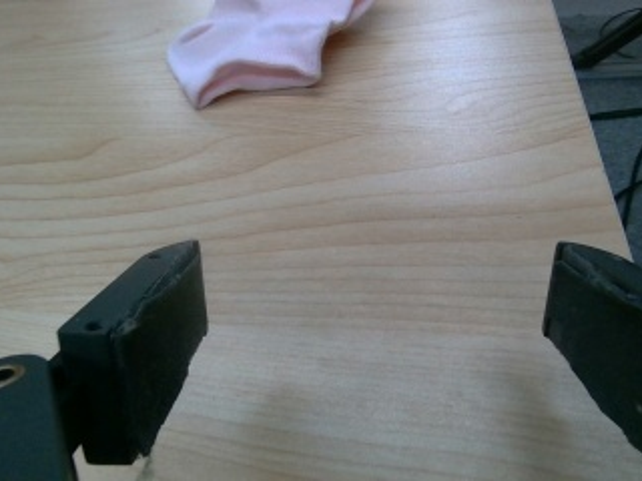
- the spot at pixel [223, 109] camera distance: 200 millimeters.
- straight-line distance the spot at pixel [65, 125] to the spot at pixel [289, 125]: 112 millimeters.
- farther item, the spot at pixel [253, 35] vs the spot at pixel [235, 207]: The spot at pixel [253, 35].
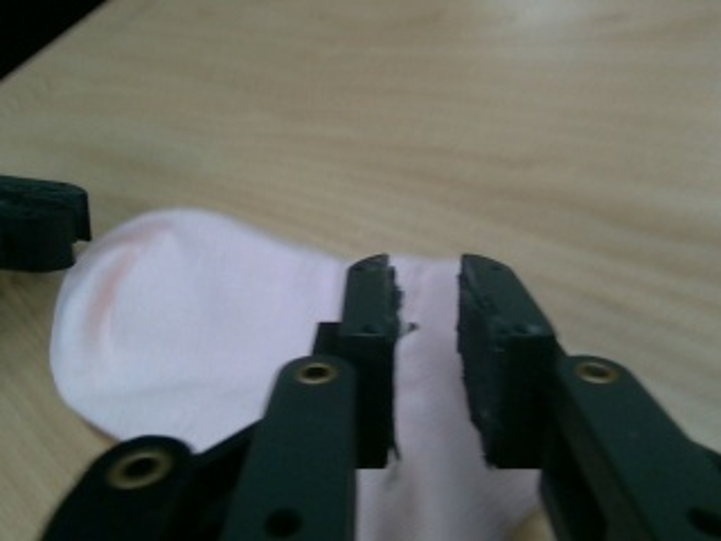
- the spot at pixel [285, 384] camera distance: 70 millimeters.
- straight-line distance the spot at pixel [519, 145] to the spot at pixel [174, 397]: 150 millimeters.
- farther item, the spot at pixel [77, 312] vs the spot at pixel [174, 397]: The spot at pixel [77, 312].
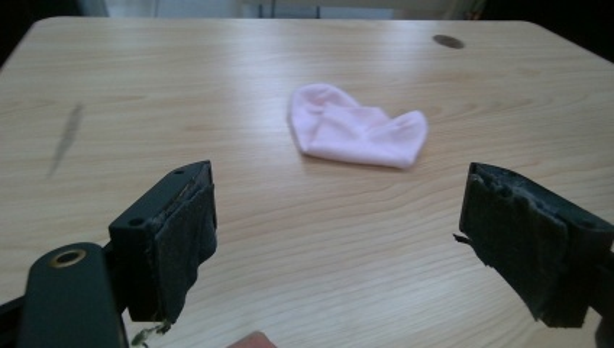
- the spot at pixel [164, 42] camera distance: 366 millimeters.
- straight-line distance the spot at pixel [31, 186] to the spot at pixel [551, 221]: 272 millimeters.
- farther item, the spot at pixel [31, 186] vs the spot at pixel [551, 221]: The spot at pixel [31, 186].
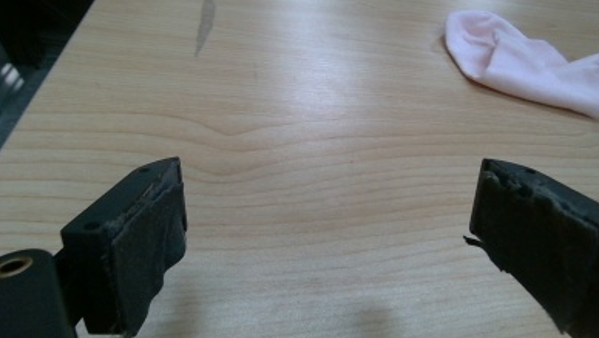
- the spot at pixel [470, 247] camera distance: 140 millimeters.
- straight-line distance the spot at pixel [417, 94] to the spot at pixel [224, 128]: 121 millimeters.
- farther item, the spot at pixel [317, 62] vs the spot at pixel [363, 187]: The spot at pixel [317, 62].
